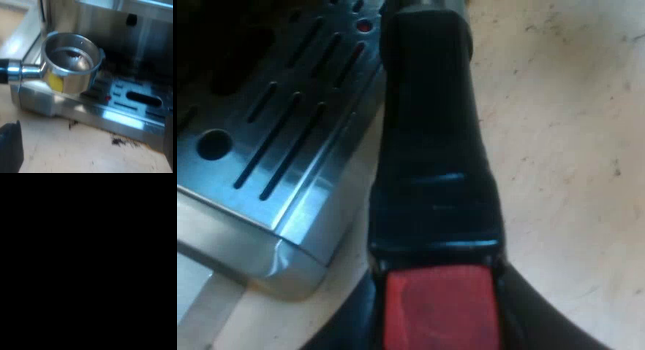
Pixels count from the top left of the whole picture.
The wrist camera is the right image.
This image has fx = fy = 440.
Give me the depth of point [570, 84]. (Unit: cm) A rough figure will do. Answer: 34 cm from the camera.
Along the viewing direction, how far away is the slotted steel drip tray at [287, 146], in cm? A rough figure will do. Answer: Somewhere near 25 cm.
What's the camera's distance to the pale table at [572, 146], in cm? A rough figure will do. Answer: 32 cm, roughly.
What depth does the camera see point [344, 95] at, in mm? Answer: Its depth is about 260 mm.
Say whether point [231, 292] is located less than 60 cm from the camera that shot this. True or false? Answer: True
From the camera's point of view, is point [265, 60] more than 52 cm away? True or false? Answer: False
